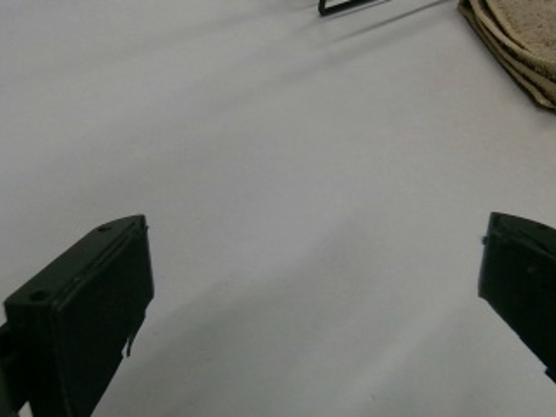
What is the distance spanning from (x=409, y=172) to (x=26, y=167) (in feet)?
0.548

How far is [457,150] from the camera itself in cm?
19.3

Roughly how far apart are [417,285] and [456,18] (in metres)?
0.226

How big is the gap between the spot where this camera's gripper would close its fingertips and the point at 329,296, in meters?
0.036

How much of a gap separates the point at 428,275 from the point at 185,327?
0.309 ft

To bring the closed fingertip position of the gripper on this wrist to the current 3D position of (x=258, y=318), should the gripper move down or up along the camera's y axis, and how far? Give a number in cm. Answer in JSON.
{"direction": "down", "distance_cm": 3.1}

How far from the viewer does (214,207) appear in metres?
0.154

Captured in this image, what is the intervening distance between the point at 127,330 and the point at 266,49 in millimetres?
187

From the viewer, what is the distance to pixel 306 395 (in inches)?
4.66

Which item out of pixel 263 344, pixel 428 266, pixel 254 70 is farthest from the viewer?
pixel 254 70

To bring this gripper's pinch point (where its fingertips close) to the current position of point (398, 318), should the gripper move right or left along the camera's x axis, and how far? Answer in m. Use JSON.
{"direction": "right", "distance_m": 0.035}

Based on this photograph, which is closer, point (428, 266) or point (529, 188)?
point (428, 266)

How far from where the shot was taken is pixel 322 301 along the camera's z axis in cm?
13.7

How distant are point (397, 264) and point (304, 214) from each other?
0.042 metres

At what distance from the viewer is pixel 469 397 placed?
12.4 cm

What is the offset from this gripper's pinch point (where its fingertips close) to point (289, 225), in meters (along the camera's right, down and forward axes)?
(-0.005, -0.001, 0.040)

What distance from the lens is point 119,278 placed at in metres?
0.076

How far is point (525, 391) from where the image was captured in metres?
0.128

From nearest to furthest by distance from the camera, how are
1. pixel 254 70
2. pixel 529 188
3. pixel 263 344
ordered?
pixel 263 344
pixel 529 188
pixel 254 70

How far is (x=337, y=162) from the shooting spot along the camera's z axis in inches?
6.98

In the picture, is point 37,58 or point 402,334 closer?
point 402,334

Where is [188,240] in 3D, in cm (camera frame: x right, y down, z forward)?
(-3.4, 1.2, 14.4)

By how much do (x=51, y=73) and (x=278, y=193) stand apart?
13.0 cm

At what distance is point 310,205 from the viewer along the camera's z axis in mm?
161

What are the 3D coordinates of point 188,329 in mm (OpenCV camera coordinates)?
(-30, 40, 125)

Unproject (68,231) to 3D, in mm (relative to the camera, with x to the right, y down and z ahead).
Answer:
(-78, 9, 139)

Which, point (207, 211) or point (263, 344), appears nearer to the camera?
point (263, 344)
